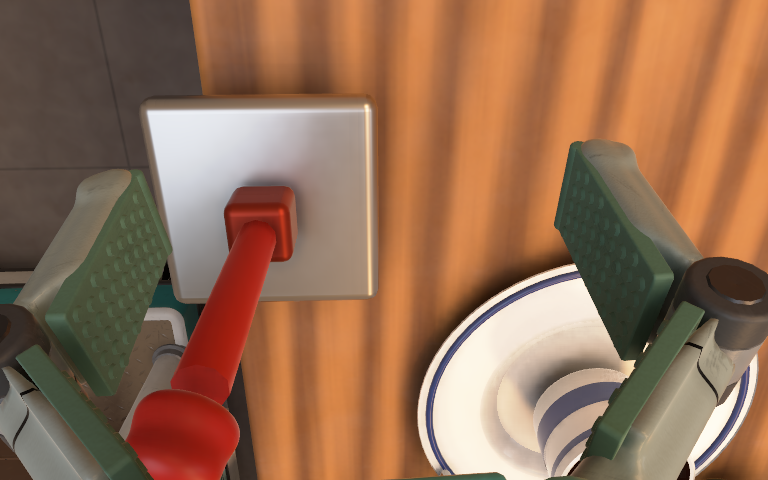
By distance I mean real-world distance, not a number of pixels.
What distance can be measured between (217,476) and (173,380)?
4.2 centimetres

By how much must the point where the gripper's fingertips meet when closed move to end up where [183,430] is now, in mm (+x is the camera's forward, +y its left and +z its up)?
(21, 50, -64)

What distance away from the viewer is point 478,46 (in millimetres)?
345

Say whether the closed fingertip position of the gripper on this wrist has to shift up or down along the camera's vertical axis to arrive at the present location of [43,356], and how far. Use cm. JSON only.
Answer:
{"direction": "down", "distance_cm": 2.9}

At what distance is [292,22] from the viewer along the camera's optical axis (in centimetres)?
33.5

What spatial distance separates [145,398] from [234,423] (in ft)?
0.09

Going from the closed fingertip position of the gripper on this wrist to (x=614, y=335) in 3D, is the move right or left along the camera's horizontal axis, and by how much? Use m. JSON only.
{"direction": "right", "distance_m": 0.052}

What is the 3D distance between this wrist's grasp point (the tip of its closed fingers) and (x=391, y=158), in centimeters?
24.3

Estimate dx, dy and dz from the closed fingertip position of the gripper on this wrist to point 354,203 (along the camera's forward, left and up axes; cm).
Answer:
(19.1, 1.2, 1.0)

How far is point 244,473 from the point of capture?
1.53 meters

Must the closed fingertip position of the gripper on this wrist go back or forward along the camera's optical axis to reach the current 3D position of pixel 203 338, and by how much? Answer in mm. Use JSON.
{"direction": "forward", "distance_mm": 64}

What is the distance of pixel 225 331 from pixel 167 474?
6.3 cm

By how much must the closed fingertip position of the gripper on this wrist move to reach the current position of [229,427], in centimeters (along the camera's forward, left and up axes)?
(3.1, 4.0, -6.6)

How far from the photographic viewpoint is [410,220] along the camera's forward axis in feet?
1.29

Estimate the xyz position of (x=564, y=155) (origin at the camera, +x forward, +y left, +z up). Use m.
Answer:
(0.378, -0.121, 0.057)

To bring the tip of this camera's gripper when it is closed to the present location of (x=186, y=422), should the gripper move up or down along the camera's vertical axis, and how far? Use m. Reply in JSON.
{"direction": "down", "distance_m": 0.062}

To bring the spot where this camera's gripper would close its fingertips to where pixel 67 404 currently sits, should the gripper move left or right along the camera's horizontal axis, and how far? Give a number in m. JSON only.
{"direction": "left", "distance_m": 0.040}

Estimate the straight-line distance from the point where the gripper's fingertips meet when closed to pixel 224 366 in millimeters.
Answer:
93

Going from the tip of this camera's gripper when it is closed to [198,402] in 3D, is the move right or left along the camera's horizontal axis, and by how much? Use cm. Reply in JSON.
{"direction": "left", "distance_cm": 4.8}

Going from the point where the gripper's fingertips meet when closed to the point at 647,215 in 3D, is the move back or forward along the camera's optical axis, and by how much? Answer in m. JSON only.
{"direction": "back", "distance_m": 0.030}
